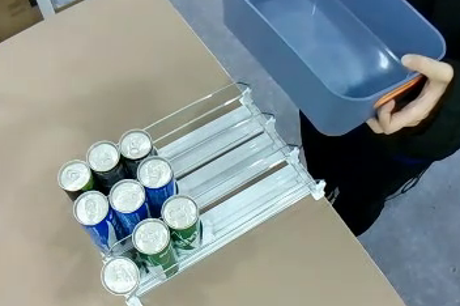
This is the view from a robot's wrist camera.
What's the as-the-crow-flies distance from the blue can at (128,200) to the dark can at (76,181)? Somewhere around 96 mm.
